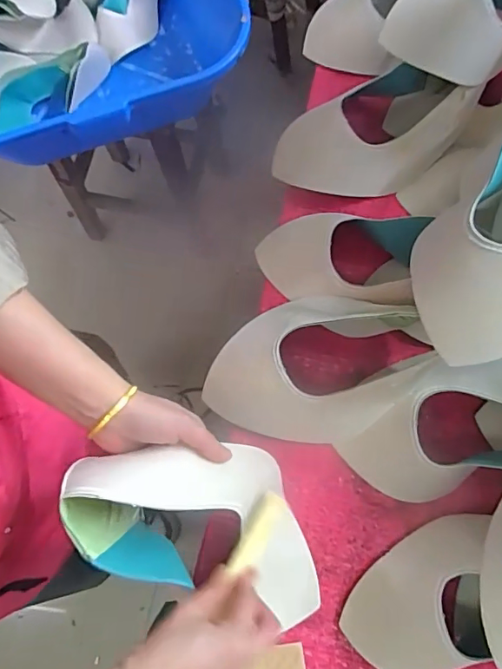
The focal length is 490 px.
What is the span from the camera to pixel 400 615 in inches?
15.92

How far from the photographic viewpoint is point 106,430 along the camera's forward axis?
39.4 centimetres

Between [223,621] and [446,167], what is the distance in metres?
0.491

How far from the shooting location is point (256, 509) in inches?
16.80

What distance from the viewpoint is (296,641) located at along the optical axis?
1.427 ft

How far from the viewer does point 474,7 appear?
41.7 centimetres

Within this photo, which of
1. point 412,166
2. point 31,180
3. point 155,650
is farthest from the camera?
point 31,180

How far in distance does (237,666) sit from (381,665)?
154 millimetres

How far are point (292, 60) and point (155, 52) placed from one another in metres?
0.792

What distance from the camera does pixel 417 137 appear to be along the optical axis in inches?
19.76

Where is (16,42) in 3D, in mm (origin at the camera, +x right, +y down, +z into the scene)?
(-415, -522, 929)

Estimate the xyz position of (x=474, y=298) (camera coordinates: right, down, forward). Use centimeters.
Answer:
(16.4, -2.6, 34.6)

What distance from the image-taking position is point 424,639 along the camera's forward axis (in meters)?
0.390

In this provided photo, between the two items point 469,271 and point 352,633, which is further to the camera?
point 352,633

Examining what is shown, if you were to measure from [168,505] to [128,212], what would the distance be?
1071 mm

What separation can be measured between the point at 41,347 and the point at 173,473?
137 millimetres

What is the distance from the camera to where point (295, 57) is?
1.582 m

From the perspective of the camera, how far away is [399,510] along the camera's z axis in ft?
1.513

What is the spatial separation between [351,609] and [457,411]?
21.4 centimetres

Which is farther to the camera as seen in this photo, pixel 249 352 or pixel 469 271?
pixel 249 352

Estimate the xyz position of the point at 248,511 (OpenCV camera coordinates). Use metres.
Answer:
(0.000, 0.154, 0.422)

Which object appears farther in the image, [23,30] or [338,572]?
[23,30]

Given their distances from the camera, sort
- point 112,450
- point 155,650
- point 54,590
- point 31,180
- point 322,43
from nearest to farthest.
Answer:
point 155,650 → point 112,450 → point 322,43 → point 54,590 → point 31,180
